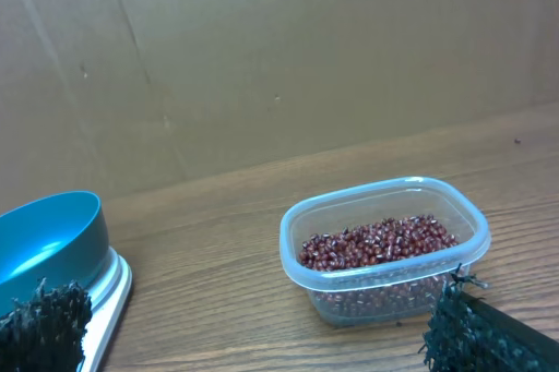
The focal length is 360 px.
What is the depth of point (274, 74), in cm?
56.8
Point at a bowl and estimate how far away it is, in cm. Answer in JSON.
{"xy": [390, 290], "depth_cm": 26.1}
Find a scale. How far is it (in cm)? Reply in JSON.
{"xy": [110, 285], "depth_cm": 36.8}
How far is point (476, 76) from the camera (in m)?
0.57
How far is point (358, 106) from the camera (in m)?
0.59
